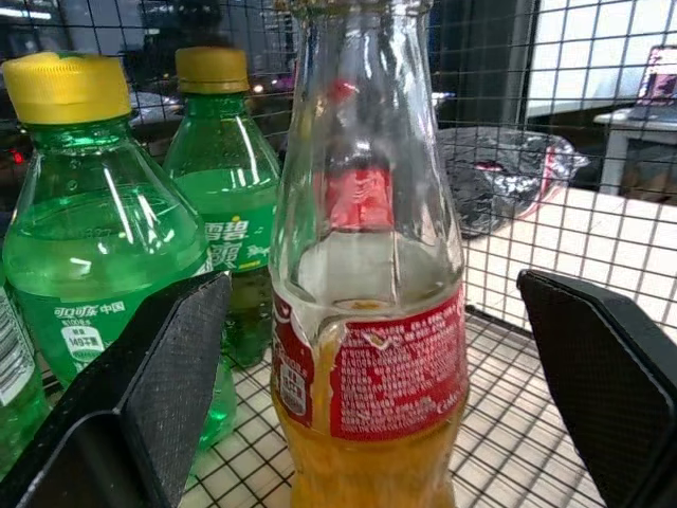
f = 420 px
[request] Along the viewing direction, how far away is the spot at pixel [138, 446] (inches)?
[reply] Around 2.3 inches
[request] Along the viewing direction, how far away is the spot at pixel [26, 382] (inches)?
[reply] Around 5.7 inches
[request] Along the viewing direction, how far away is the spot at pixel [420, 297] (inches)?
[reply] Around 3.9 inches
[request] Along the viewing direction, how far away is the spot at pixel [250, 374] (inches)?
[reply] Around 10.2 inches
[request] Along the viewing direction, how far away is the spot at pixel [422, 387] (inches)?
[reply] Around 4.2 inches
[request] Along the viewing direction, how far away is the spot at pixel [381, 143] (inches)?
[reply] Around 3.7 inches
